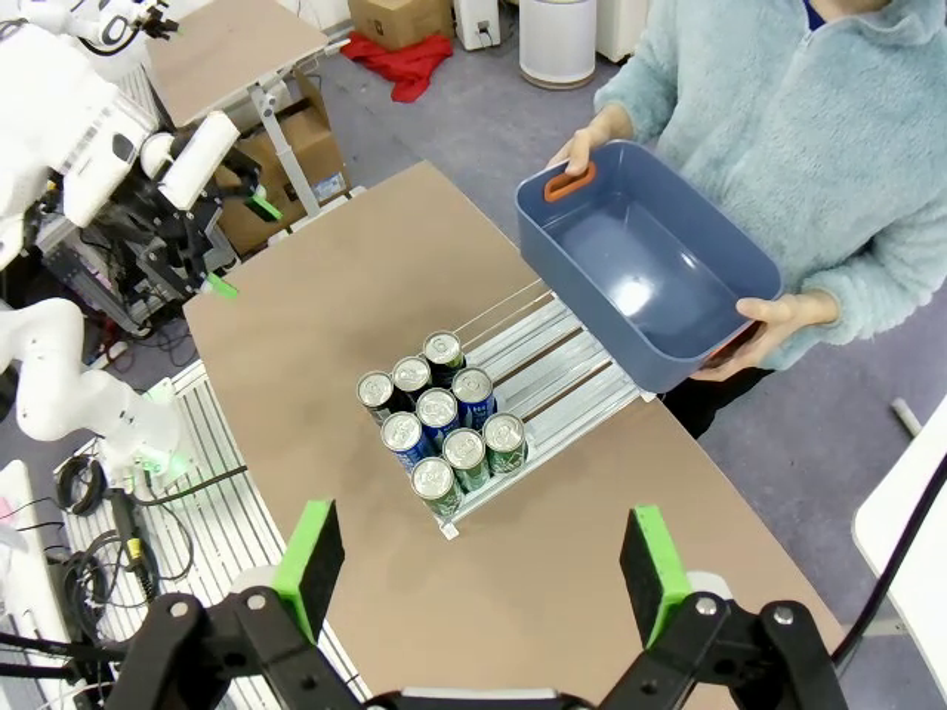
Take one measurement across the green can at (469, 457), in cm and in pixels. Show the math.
Actual size ≈ 4.5 cm
Edge pixels: (453, 467), (485, 448)
Apparent size = sqrt((485 - 453)^2 + (467 - 448)^2) = 37 px
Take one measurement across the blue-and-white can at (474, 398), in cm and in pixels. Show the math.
Actual size ≈ 4.5 cm
Edge pixels: (458, 403), (493, 393)
Apparent size = sqrt((493 - 458)^2 + (403 - 393)^2) = 36 px
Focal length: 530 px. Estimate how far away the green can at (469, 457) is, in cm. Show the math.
Distance from the camera = focal length * actual size / apparent size = 530 * 4.5 / 37 = 64.5 cm
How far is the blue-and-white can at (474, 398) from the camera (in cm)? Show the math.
Distance from the camera = focal length * actual size / apparent size = 530 * 4.5 / 36 = 66.2 cm
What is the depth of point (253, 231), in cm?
213.2
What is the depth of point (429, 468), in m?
0.633
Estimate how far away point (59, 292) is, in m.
1.979
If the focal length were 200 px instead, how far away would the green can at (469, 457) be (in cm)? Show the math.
Distance from the camera = focal length * actual size / apparent size = 200 * 4.5 / 37 = 24.3 cm
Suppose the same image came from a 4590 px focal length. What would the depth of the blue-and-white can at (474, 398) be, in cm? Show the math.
Distance from the camera = focal length * actual size / apparent size = 4590 * 4.5 / 36 = 573.8 cm
